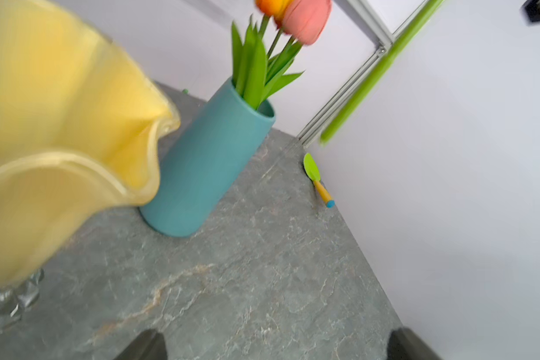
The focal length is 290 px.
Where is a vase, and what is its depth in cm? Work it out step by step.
Position in the image: (214, 148)
Opposite edges: (177, 139), (233, 181)
Apparent size = √((233 − 177)² + (181 − 139)²) = 70 px
Physical size ≈ 8.5 cm
Distance from the camera = focal length × physical size / apparent size = 290 × 8.5 / 70 = 35.2 cm
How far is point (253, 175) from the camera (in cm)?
66.7
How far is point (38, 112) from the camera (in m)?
0.201
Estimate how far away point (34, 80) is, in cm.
19.2
